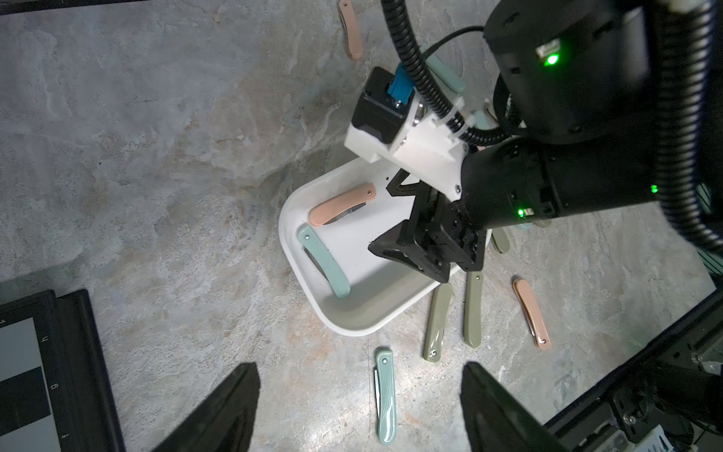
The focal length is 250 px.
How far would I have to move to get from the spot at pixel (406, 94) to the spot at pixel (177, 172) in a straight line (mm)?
approx. 289 millimeters

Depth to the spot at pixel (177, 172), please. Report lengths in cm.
approx. 30.9 centimeters

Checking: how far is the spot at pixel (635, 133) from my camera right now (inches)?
approx. 4.9 inches

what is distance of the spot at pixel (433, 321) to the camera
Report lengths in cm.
approx. 33.3 centimeters

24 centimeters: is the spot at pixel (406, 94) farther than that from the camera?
nope

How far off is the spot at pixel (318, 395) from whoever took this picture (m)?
approx. 0.296 meters

